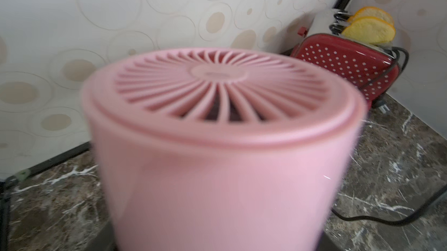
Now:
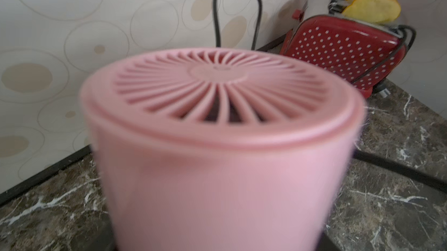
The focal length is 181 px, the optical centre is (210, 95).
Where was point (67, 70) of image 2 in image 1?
[107, 66]
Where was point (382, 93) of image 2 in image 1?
[381, 108]
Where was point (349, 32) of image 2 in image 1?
[346, 50]
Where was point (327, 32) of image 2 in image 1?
[326, 48]
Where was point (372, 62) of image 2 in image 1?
[368, 79]
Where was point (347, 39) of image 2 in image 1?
[344, 56]
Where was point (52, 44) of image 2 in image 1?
[99, 47]
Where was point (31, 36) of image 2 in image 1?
[87, 40]
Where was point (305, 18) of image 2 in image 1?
[308, 35]
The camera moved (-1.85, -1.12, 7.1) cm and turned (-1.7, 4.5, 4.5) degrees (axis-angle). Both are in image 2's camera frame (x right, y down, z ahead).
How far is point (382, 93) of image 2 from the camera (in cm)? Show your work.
In image 1: (381, 108)
Lens distortion: small
With the camera's turn undone = (381, 108) rotated by (1.7, -4.5, -4.5) degrees = (356, 90)
Parallax in x = 356 - 382 = -26 px
Pixels from centre = 356 - 210 = 146 px
Depth = (focal length * move right - pixels from centre * move ahead) / parallax = (181 * (-1.85) - 146 * 7.1) / (-26) = (-334.85 - 1036.6) / (-26) = -1371.45 / (-26) = 52.7 cm
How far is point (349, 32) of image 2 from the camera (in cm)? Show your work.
In image 1: (346, 50)
Lens distortion: small
With the camera's turn undone = (346, 50) rotated by (1.7, -4.5, -4.5) degrees = (322, 37)
Parallax in x = 322 - 349 = -27 px
Pixels from centre = 322 - 210 = 112 px
Depth = (focal length * move right - pixels from centre * move ahead) / parallax = (181 * (-1.85) - 112 * 7.1) / (-27) = (-334.85 - 795.2) / (-27) = -1130.05 / (-27) = 41.9 cm
